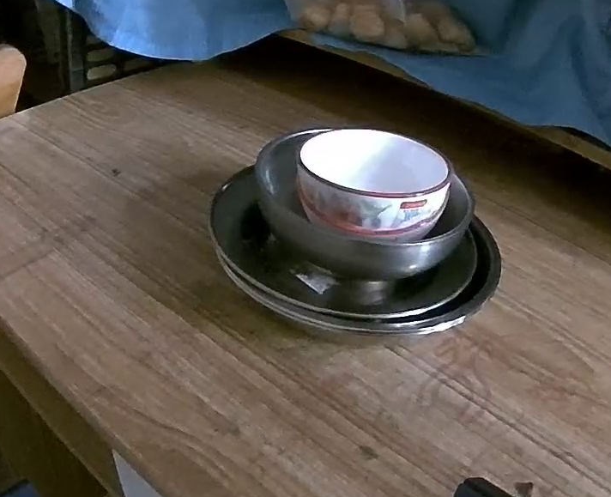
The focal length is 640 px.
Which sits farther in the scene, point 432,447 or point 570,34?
point 570,34

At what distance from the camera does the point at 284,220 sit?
0.324 meters

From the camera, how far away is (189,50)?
604 mm

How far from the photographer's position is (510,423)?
29.9cm

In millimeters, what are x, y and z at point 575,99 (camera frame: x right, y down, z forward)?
(199, -113, 439)

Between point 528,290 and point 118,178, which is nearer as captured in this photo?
point 528,290

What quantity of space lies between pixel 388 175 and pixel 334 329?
9.2 cm

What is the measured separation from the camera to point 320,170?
342mm

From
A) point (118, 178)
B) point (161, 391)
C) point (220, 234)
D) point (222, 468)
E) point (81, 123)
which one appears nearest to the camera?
point (222, 468)

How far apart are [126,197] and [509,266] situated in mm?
262

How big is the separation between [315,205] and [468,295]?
0.093 m

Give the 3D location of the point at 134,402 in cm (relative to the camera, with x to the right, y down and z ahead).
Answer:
(-8.0, 7.2, 28.9)

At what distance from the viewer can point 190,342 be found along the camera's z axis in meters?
0.325

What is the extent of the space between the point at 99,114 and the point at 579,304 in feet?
1.361

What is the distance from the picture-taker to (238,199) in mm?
370

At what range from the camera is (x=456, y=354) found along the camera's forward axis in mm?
336

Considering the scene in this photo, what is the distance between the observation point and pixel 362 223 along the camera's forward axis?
327 millimetres

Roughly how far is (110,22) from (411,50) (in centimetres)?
27.2

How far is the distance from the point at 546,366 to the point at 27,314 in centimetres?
28.8

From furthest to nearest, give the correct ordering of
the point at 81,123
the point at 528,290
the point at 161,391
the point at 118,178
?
the point at 81,123 → the point at 118,178 → the point at 528,290 → the point at 161,391

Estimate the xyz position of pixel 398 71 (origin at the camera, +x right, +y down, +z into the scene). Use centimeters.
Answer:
(7.8, -14.8, 52.0)

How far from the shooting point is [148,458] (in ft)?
0.864

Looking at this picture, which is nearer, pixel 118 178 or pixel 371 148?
pixel 371 148
